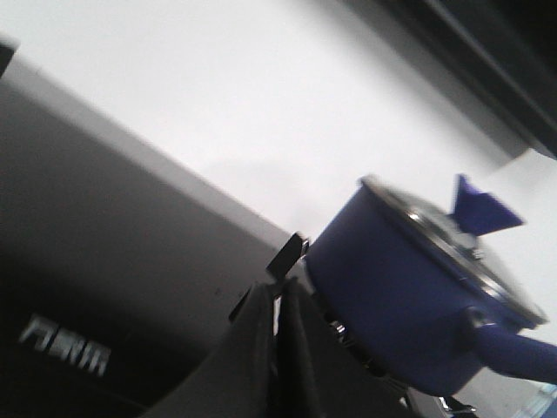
how far do I still have to push forward to be even with the pot @ (406, 273) Answer: Roughly 156 millimeters
Gripper needs to go left or right to reach the pot @ (406, 273)? Answer: Right
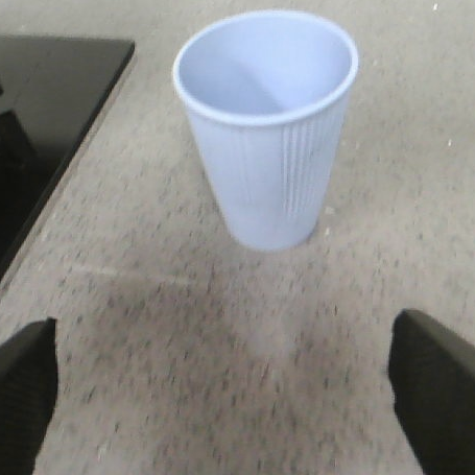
how far do I still have to push forward to be even with the cup @ (265, 77) Answer: Roughly 181 millimeters
Gripper needs to go left or right to reach the cup @ (265, 77)? Answer: Right
